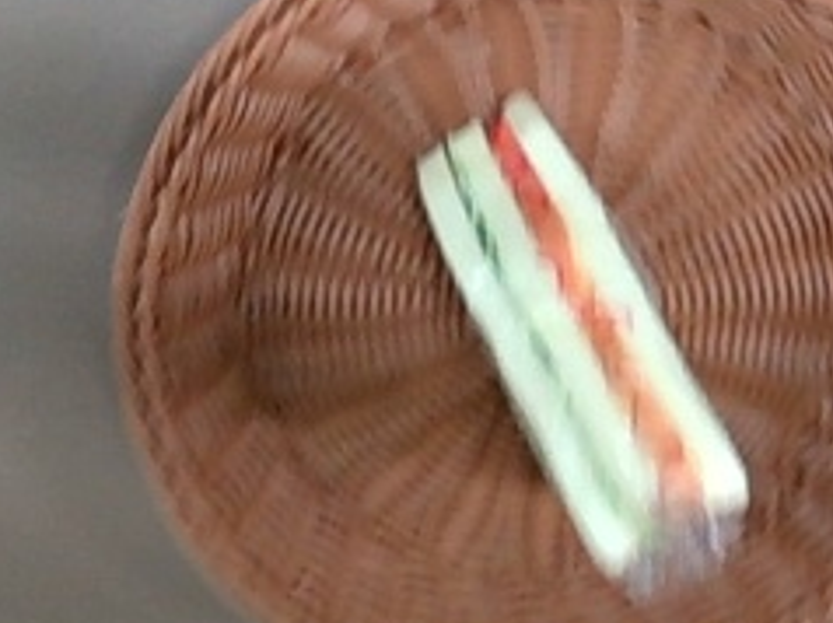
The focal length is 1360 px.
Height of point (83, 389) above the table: 0.0 cm.
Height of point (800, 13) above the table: 4.2 cm.
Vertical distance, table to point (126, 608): 0.0 cm.
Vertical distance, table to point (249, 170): 2.0 cm.
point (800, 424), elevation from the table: 1.7 cm.
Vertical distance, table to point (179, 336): 3.5 cm.
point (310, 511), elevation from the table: 2.0 cm.
